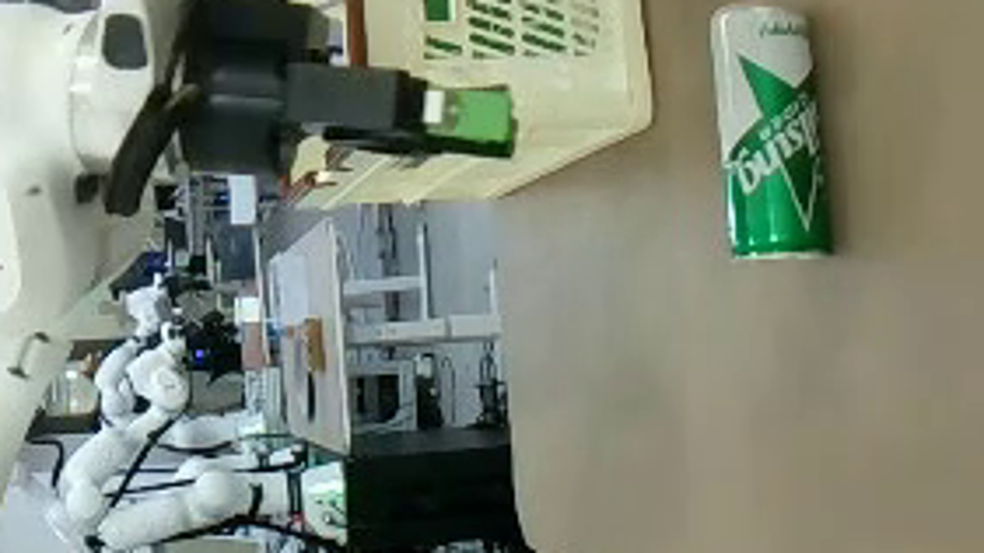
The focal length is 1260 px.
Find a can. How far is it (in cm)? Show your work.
Pixel: (761, 43)
Endpoints: (757, 3), (783, 257)
Apparent size = sqrt((783 - 757)^2 + (257 - 3)^2) = 255 px
True size ≈ 13.1 cm
Distance from the camera = focal length * true size / apparent size = 1260 * 13.1 / 255 = 64.7 cm
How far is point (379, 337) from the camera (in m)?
3.996
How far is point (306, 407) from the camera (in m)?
3.203
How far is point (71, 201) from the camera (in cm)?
62.9
